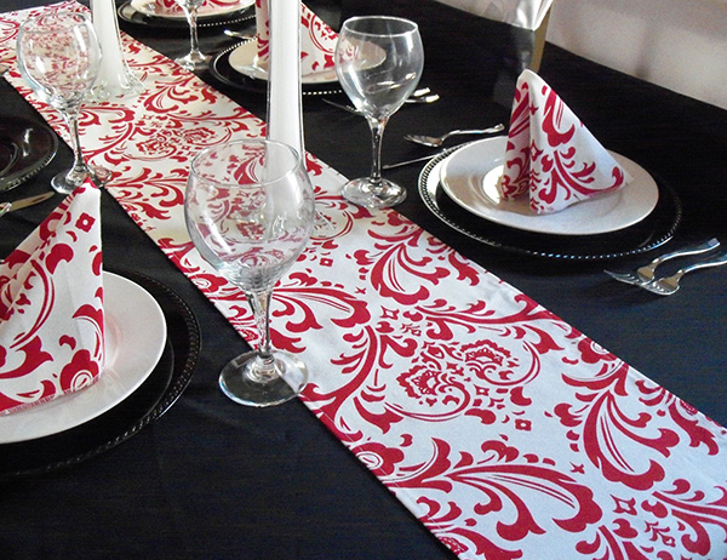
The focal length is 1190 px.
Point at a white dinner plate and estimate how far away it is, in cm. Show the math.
Pixel: (517, 213)
Edge pixels: (440, 177), (651, 211)
Size in pixels = √((651 − 440)² + (211 − 177)²) = 214 px
True size ≈ 24.8 cm
Depth = focal length × true size / size in pixels = 1190 × 24.8 / 214 = 137.9 cm
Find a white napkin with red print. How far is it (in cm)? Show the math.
Pixel: (553, 153)
Edge pixels: (515, 91), (583, 199)
Size in pixels = √((583 − 515)² + (199 − 91)²) = 128 px
True size ≈ 14.5 cm
Depth = focal length × true size / size in pixels = 1190 × 14.5 / 128 = 134.8 cm
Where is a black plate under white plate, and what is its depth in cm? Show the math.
Pixel: (551, 241)
Edge pixels: (428, 207), (668, 239)
Size in pixels = √((668 − 428)² + (239 − 207)²) = 242 px
True size ≈ 27.2 cm
Depth = focal length × true size / size in pixels = 1190 × 27.2 / 242 = 133.8 cm
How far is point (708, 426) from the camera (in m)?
1.11
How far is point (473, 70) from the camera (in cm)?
181.5
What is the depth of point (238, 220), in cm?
108.6
